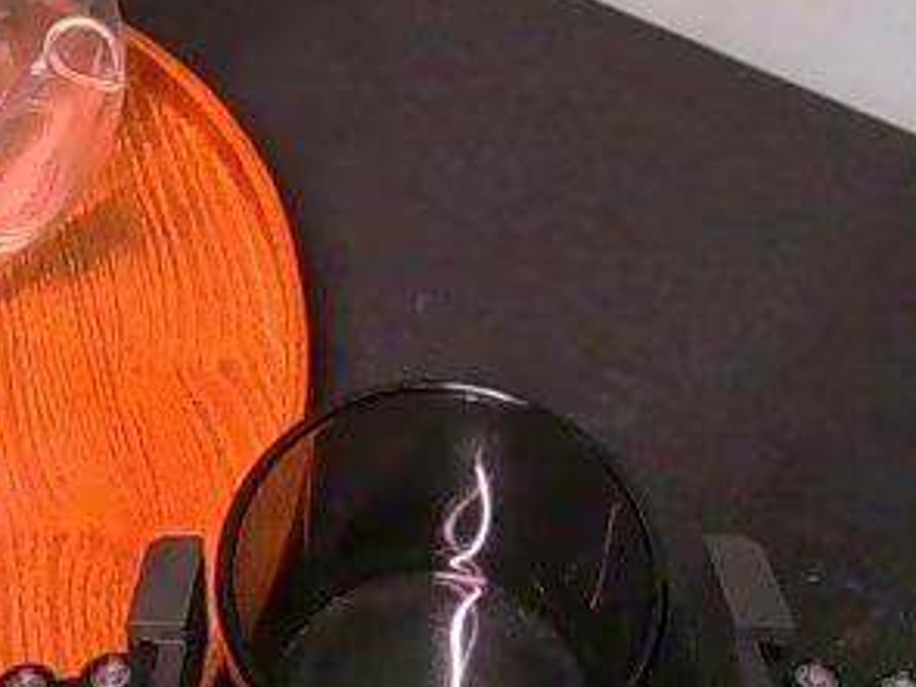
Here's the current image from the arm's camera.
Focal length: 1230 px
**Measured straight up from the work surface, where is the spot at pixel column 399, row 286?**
roughly 0.0 cm

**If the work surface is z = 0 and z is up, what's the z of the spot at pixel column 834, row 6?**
roughly 2.4 cm

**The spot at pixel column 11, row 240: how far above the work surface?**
roughly 3.2 cm

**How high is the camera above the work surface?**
roughly 21.7 cm

